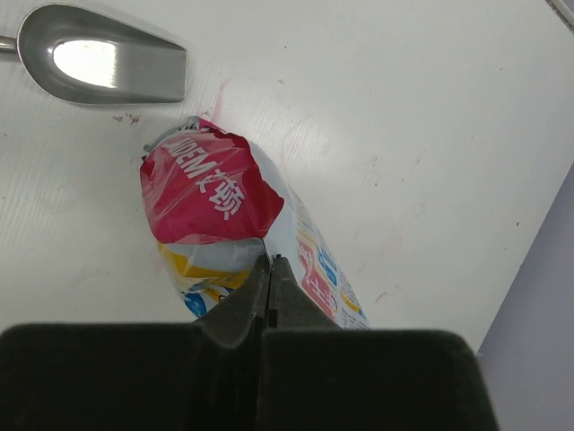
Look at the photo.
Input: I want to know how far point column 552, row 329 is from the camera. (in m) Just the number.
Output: 0.700
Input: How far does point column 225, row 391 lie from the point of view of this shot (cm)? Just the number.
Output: 5.4
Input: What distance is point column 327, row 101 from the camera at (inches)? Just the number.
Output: 18.0
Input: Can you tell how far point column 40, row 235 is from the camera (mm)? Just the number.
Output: 369
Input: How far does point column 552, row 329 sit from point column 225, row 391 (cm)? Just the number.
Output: 86.3
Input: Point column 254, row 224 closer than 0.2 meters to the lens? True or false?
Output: true
